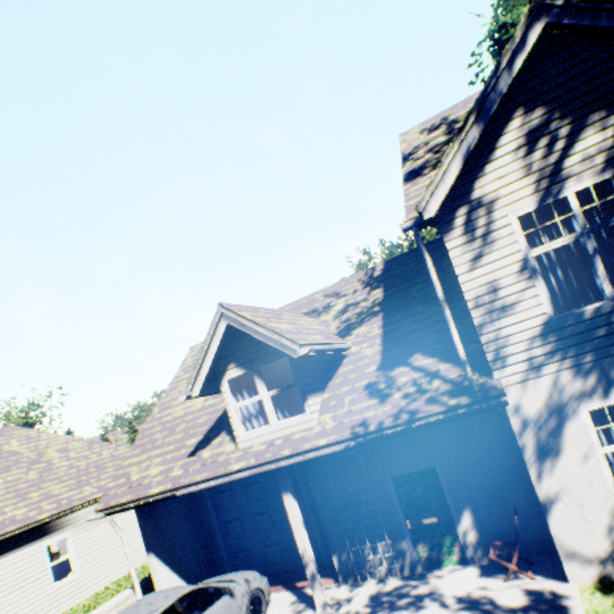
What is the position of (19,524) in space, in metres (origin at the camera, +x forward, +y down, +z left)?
(14.96, 7.69, 9.99)

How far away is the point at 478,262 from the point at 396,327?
10.4ft

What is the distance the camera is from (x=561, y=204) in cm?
731

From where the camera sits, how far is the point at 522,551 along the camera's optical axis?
7.82 meters

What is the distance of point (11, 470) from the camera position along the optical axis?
58.5ft

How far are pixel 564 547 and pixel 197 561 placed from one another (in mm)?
10115

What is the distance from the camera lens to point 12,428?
21.0 meters

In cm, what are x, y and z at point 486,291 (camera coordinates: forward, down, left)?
(743, -24, -324)

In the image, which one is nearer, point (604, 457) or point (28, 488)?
point (604, 457)

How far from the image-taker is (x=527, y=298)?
7114mm

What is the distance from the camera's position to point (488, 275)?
743 cm

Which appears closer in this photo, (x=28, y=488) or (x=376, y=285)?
(x=376, y=285)

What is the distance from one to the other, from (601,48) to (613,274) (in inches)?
143

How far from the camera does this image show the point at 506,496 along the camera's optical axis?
8.05m

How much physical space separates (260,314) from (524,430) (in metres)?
6.15

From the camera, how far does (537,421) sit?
686 cm

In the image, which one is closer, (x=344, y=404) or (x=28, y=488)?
(x=344, y=404)

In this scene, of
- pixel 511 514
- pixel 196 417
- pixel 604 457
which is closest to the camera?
pixel 604 457

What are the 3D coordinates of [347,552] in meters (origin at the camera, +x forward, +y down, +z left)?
(9.46, 5.86, -0.97)

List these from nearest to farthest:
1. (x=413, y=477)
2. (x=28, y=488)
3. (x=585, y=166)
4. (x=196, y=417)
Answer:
(x=585, y=166)
(x=413, y=477)
(x=196, y=417)
(x=28, y=488)

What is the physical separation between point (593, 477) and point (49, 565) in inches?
703

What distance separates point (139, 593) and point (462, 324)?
34.1ft

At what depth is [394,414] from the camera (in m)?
7.89
